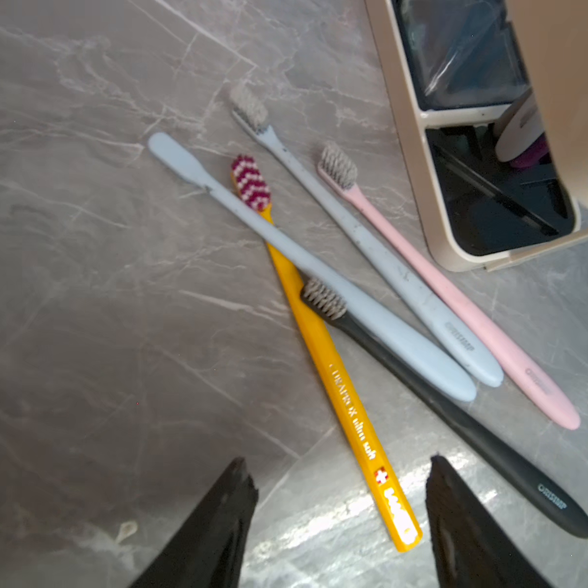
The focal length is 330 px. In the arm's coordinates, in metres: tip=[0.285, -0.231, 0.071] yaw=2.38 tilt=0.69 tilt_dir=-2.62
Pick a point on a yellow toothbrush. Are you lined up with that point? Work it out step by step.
Yellow toothbrush: pixel (339, 381)
Where the gripper would land if lowered vertically: (313, 431)
Error right in the picture: about 0.010 m
Error up in the picture: about 0.021 m
Picture right, in the arm's axes = (cos(yaw), sin(yaw)) = (cos(2.38), sin(2.38)) = (-0.724, 0.690)
Picture up, in the arm's axes = (-sin(yaw), cos(yaw)) = (-0.690, -0.724)
Move = error right * picture right + error up * picture up = 0.010 * (-0.724, 0.690) + 0.021 * (-0.690, -0.724) = (-0.022, -0.008) m
Goal = tip + move = (0.285, -0.231) + (-0.022, -0.008) = (0.263, -0.239) m
Distance to move = sqrt((-0.022)^2 + (-0.008)^2) = 0.023 m
Lined up (within 0.02 m)? 0.023 >= 0.02, so no
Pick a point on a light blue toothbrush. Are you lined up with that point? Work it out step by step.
Light blue toothbrush: pixel (350, 297)
Where the gripper would land if lowered vertically: (313, 431)
Error right in the picture: about 0.015 m
Error up in the picture: about 0.056 m
Picture right, in the arm's axes = (cos(yaw), sin(yaw)) = (cos(2.38), sin(2.38)) = (-0.724, 0.690)
Picture up, in the arm's axes = (-sin(yaw), cos(yaw)) = (-0.690, -0.724)
Move = error right * picture right + error up * picture up = 0.015 * (-0.724, 0.690) + 0.056 * (-0.690, -0.724) = (-0.050, -0.030) m
Goal = tip + move = (0.285, -0.231) + (-0.050, -0.030) = (0.235, -0.261) m
Distance to move = sqrt((-0.050)^2 + (-0.030)^2) = 0.058 m
Lined up (within 0.02 m)? 0.058 >= 0.02, so no
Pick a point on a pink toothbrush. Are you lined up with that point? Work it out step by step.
Pink toothbrush: pixel (463, 307)
Where the gripper would land if lowered vertically: (313, 431)
Error right in the picture: about 0.075 m
Error up in the picture: about 0.053 m
Picture right, in the arm's axes = (cos(yaw), sin(yaw)) = (cos(2.38), sin(2.38)) = (-0.724, 0.690)
Picture up, in the arm's axes = (-sin(yaw), cos(yaw)) = (-0.690, -0.724)
Move = error right * picture right + error up * picture up = 0.075 * (-0.724, 0.690) + 0.053 * (-0.690, -0.724) = (-0.091, 0.013) m
Goal = tip + move = (0.285, -0.231) + (-0.091, 0.013) = (0.194, -0.218) m
Distance to move = sqrt((-0.091)^2 + 0.013^2) = 0.092 m
Lined up (within 0.02 m)? 0.092 >= 0.02, so no
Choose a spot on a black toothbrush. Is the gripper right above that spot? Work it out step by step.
Black toothbrush: pixel (440, 408)
Where the gripper would land if lowered vertically: (313, 431)
Error right in the picture: about 0.059 m
Error up in the picture: about 0.008 m
Picture right, in the arm's axes = (cos(yaw), sin(yaw)) = (cos(2.38), sin(2.38)) = (-0.724, 0.690)
Picture up, in the arm's axes = (-sin(yaw), cos(yaw)) = (-0.690, -0.724)
Move = error right * picture right + error up * picture up = 0.059 * (-0.724, 0.690) + 0.008 * (-0.690, -0.724) = (-0.048, 0.035) m
Goal = tip + move = (0.285, -0.231) + (-0.048, 0.035) = (0.237, -0.196) m
Distance to move = sqrt((-0.048)^2 + 0.035^2) = 0.059 m
Lined up (within 0.02 m)? 0.059 >= 0.02, so no
